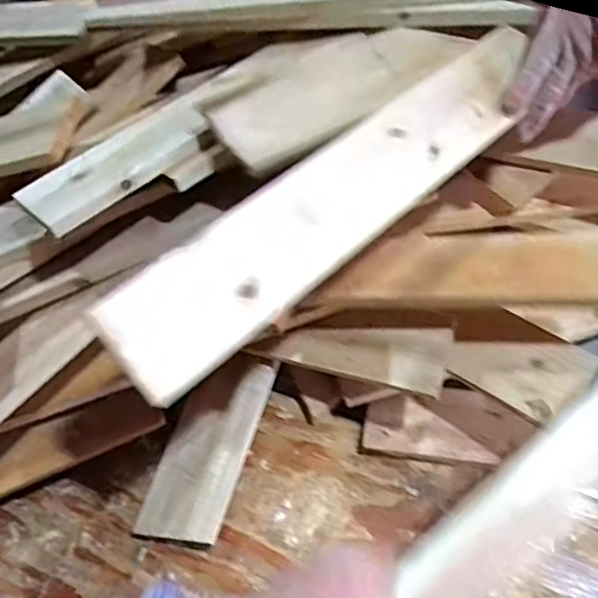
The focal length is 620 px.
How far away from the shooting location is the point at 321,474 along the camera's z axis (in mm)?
618

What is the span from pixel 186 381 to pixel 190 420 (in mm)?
204

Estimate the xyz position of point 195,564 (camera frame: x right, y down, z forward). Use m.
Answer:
(-0.098, 0.251, 0.585)

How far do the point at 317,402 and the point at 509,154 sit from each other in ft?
1.104

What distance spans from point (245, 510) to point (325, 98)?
0.396 m

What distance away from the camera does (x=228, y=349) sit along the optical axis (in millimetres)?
446

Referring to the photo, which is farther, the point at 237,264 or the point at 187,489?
the point at 187,489

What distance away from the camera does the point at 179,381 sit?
1.399 feet

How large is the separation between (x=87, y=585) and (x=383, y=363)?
346mm

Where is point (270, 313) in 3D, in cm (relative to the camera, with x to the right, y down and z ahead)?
(-2.1, 1.1, 45.9)

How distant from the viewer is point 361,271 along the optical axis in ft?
1.894

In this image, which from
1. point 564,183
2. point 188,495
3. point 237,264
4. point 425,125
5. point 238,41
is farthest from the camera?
point 238,41

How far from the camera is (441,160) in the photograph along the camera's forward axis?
0.532 meters

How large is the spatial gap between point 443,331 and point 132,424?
310 mm

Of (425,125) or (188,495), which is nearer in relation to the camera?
(425,125)

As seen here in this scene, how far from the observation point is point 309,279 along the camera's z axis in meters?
0.469

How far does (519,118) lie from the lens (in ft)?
1.877

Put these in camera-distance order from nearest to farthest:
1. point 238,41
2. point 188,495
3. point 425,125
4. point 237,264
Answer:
point 237,264, point 425,125, point 188,495, point 238,41

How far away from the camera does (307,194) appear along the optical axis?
474mm

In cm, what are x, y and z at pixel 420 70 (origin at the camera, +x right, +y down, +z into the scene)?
(11.1, -20.9, 56.5)

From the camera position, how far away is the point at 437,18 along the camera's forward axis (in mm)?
574

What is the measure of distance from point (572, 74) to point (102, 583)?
63.8 centimetres

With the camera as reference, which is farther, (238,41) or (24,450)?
(238,41)
